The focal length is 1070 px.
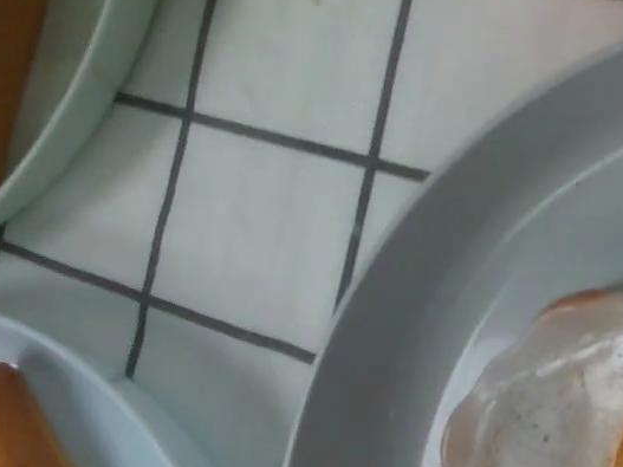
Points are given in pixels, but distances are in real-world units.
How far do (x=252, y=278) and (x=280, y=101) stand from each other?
0.037m

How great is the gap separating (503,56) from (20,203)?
0.119 meters

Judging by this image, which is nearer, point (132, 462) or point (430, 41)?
point (430, 41)

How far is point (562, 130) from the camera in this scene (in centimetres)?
17.3

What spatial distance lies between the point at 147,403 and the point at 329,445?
0.054 m

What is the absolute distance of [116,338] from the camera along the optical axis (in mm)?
249

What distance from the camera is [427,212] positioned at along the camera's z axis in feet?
0.596

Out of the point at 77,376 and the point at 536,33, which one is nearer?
the point at 536,33

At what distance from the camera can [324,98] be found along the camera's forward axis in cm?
21.9

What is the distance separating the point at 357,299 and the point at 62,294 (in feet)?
0.316

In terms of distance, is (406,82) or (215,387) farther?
(215,387)

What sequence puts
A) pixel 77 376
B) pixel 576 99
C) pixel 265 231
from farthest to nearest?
pixel 77 376 → pixel 265 231 → pixel 576 99

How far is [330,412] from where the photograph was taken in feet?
0.633

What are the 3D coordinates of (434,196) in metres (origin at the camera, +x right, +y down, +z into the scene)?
(0.020, -0.006, 0.180)

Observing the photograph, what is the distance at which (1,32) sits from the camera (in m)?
0.253

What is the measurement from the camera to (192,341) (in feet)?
0.776

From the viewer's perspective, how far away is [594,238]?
0.583ft

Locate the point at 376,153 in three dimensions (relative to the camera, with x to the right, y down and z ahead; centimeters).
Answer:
(1.3, -1.6, 21.1)

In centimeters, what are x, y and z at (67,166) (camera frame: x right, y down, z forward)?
(-5.4, -1.6, 25.8)

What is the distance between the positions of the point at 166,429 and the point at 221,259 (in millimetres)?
36

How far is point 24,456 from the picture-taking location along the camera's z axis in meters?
0.241

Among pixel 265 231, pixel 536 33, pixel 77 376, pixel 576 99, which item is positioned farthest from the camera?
pixel 77 376

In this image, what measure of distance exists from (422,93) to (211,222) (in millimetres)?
57
